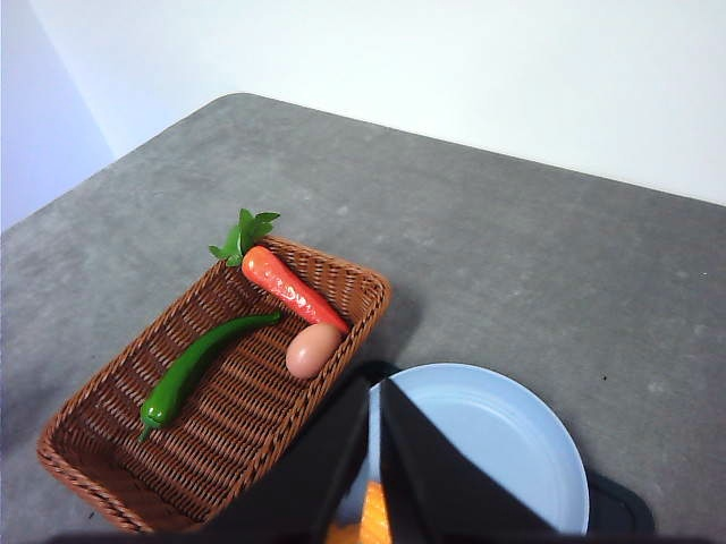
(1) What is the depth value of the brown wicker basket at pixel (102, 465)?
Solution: 44.4 centimetres
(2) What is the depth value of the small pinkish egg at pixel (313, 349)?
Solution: 46.5 centimetres
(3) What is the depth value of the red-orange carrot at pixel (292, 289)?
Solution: 52.3 centimetres
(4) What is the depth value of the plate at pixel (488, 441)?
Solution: 42.8 centimetres
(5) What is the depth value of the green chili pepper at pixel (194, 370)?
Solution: 49.0 centimetres
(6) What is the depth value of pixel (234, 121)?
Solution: 92.2 centimetres
